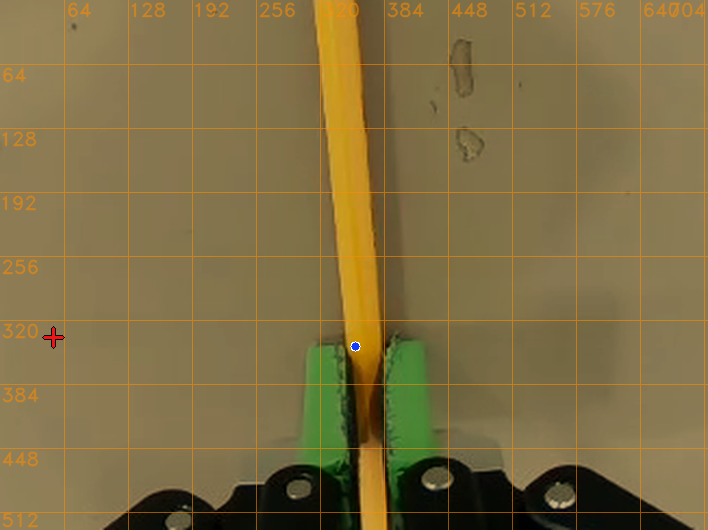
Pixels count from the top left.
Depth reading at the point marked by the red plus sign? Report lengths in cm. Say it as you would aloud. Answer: sixteen centimetres
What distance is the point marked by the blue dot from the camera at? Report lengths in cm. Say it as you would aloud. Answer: fifteen centimetres
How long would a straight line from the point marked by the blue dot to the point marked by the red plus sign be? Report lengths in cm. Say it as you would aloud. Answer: seven centimetres
